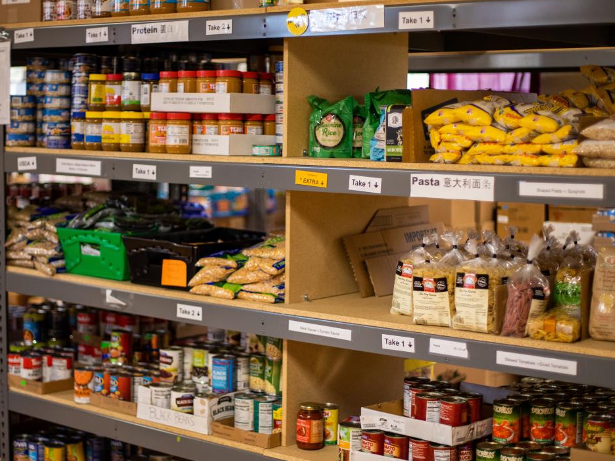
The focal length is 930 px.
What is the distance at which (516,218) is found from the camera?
18.1 ft

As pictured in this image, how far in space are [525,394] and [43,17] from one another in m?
2.37

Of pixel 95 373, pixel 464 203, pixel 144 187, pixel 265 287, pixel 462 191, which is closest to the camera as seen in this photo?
pixel 462 191

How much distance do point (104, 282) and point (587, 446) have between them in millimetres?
1898

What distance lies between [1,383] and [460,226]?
8.92ft

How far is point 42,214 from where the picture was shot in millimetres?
3963

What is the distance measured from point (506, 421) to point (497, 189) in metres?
0.72

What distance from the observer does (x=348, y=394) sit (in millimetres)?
3299

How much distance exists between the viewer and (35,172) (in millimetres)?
3650

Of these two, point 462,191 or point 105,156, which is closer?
point 462,191

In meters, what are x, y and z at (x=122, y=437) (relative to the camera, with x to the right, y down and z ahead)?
(-0.70, 0.78, 3.46)

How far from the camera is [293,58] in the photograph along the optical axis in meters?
3.00

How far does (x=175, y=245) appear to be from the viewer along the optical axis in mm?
3372

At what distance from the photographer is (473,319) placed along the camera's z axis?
258cm

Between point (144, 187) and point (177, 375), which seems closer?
point (177, 375)

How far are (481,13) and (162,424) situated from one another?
184 centimetres

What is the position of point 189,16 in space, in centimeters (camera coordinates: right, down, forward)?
(-40, -72, 313)

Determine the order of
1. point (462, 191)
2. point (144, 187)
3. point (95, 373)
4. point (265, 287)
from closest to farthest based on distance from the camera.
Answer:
point (462, 191)
point (265, 287)
point (95, 373)
point (144, 187)

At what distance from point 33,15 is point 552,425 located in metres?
2.55

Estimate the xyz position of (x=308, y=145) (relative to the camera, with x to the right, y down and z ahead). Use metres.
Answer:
(0.00, -0.28, 3.08)

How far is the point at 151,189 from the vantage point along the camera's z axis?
460 cm

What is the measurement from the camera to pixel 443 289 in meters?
2.66

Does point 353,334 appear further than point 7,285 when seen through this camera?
No
